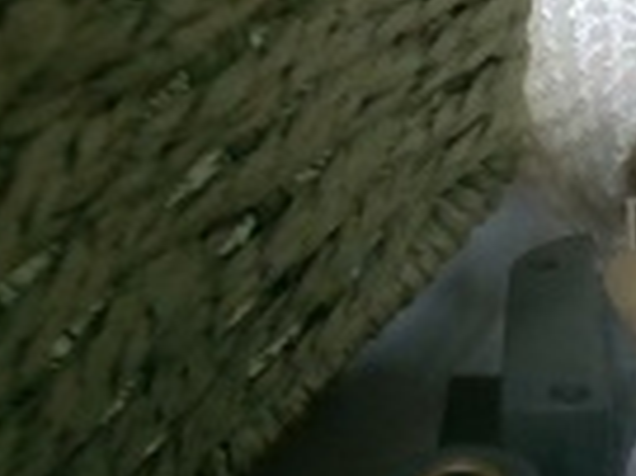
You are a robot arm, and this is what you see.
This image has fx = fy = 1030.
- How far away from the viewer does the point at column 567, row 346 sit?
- 8.1 centimeters
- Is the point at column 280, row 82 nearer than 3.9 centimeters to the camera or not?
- no
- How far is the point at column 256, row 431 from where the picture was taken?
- 11.3 centimeters
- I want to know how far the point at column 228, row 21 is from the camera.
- 7.5 centimeters
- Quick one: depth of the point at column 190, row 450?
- 10.5 centimeters
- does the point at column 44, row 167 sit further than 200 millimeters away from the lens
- no
